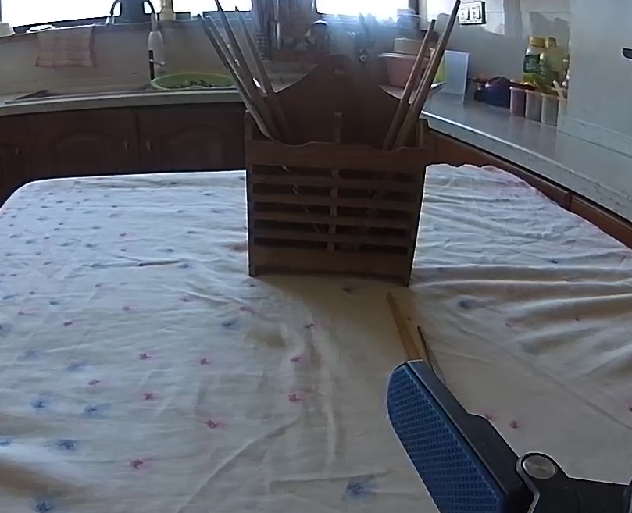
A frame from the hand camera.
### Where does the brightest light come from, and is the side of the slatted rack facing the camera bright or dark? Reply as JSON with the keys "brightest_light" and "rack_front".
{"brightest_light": "windows at the back", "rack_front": "dark"}

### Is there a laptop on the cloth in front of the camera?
No, there is no laptop on the cloth.

### From where the camera stands, is the point seen at <332, 204> or the table seen at <131, 340> closer? Format: JSON
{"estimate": "table"}

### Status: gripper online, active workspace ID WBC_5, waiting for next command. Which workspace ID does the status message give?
The status message gives the workspace ID as WBC_5.

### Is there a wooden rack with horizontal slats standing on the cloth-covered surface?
Yes, there is.

